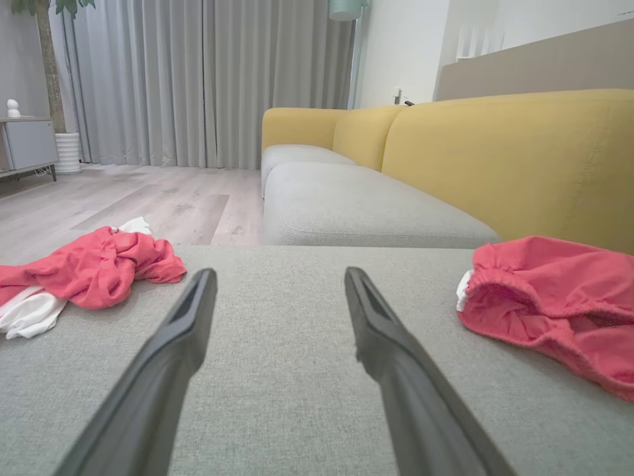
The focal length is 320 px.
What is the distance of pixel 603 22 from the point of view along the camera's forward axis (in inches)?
49.24

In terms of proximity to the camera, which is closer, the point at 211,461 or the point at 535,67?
the point at 211,461

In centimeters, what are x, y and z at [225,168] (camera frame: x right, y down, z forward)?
(-106.2, -81.0, 367.8)

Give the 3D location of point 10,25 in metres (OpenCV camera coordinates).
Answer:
(-2.449, -1.726, 2.262)

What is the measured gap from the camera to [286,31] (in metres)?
3.38

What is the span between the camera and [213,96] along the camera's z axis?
3439mm

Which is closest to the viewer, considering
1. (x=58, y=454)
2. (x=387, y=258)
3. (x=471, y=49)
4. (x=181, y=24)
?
(x=58, y=454)

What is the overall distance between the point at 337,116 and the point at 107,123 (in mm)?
2521

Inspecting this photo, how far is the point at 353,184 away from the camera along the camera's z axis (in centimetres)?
112.2

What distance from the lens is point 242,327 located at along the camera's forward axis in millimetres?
287

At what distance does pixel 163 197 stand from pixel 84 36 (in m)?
2.33

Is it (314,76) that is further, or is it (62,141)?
(314,76)

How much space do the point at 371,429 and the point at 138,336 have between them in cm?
20.3

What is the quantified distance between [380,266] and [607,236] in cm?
63.0

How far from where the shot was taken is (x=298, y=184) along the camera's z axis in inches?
42.70

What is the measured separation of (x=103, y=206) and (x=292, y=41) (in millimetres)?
2645

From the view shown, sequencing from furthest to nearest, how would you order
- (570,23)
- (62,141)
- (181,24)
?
(181,24)
(62,141)
(570,23)

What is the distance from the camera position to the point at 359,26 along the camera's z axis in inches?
133.35

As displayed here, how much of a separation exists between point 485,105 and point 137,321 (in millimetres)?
1145

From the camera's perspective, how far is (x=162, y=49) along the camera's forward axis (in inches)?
126.45

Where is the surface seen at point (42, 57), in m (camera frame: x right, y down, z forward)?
(-2.498, -1.670, 2.648)

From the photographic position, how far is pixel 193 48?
3.26m

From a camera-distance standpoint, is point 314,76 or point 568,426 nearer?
point 568,426
